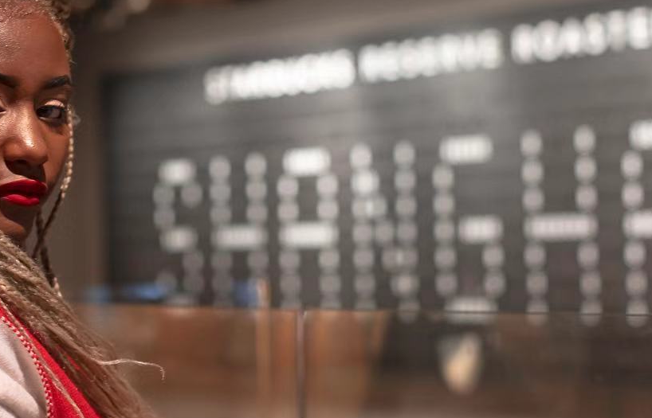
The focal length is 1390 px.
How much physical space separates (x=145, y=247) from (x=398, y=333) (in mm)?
6241

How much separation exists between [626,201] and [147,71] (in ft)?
10.6

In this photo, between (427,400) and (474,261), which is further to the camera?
(474,261)

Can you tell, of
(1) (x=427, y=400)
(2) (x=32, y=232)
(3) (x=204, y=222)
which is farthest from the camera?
(3) (x=204, y=222)

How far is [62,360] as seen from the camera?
49.0 inches

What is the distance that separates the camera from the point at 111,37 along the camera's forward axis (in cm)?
860

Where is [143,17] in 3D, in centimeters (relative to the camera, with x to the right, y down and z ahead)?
(-110, -116, 835)

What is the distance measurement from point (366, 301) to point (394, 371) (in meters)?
4.64

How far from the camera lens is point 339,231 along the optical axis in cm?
747

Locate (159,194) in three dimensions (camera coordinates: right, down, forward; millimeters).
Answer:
(-1001, -85, 8299)

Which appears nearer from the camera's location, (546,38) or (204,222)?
(546,38)

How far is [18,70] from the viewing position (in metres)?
1.24

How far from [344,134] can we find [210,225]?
1046 mm

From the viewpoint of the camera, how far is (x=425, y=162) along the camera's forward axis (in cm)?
715

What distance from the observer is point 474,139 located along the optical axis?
701 cm

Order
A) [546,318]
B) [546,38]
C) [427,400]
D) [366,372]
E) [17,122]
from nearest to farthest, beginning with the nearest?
[17,122]
[546,318]
[366,372]
[427,400]
[546,38]

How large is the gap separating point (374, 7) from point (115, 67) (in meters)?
1.97

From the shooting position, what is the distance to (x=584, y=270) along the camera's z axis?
6600mm

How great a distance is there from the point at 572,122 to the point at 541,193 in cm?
37

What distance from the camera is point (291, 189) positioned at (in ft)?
25.2

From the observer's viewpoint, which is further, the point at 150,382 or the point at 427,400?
the point at 427,400

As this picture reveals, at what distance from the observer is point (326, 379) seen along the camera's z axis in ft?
7.29

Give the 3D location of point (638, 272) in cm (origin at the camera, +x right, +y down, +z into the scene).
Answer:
(141, 29, 644)
